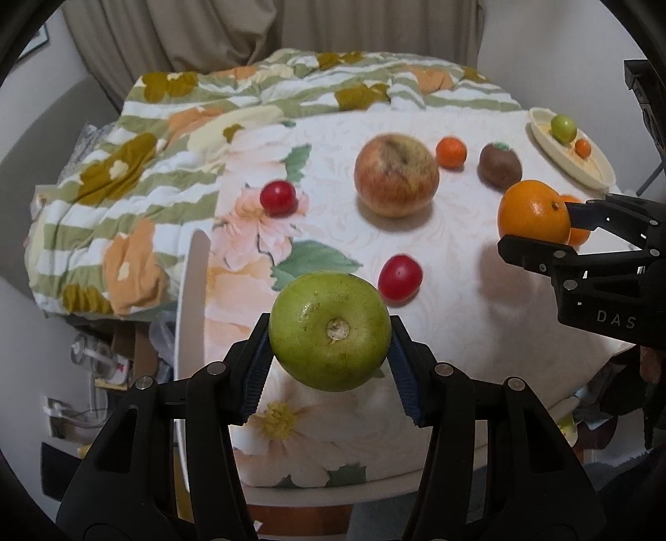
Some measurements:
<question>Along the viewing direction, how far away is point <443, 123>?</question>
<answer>Approx. 30.4cm</answer>
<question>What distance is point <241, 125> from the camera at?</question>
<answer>Approx. 60.4cm</answer>
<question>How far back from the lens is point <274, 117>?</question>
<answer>Approx. 62.4cm</answer>
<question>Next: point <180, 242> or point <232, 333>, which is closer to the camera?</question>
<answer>Point <232, 333></answer>
